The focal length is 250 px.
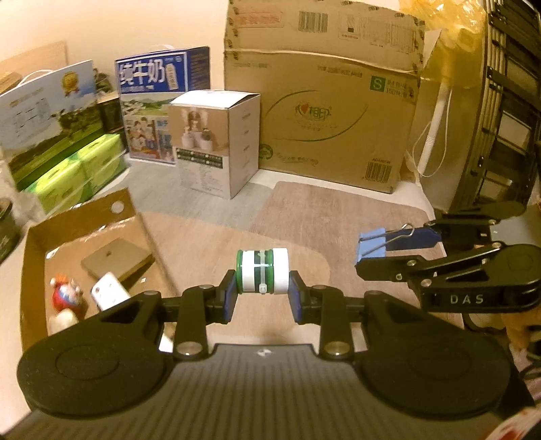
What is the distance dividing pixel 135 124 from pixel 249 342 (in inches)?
21.69

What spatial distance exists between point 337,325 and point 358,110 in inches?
18.09

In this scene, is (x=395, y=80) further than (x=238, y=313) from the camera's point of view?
Yes

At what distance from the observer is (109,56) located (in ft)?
3.511

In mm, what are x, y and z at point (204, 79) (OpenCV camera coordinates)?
(-130, -296, 487)

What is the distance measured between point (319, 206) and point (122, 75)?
1.772ft

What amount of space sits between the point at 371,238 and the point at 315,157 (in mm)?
351

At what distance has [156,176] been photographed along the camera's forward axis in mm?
541

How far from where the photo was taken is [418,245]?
0.188 metres

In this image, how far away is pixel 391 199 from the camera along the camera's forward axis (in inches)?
19.91

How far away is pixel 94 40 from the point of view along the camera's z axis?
39.70 inches

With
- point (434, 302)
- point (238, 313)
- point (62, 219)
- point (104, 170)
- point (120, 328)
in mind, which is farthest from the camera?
point (104, 170)

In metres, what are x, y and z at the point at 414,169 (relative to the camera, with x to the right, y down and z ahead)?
(0.436, -0.129, 0.628)

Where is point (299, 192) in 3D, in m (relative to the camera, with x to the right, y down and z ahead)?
(0.072, -0.044, 0.511)

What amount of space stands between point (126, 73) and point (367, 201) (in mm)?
617

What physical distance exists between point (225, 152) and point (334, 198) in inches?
9.37

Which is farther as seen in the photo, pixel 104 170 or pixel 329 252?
pixel 104 170

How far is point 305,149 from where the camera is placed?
0.518 meters

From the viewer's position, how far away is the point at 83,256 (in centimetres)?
33.8

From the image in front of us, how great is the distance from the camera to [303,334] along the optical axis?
277 mm

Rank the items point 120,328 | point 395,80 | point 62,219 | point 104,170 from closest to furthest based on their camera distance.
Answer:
1. point 120,328
2. point 62,219
3. point 395,80
4. point 104,170

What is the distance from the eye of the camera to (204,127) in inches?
15.93

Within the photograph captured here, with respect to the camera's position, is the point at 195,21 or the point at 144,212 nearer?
the point at 144,212
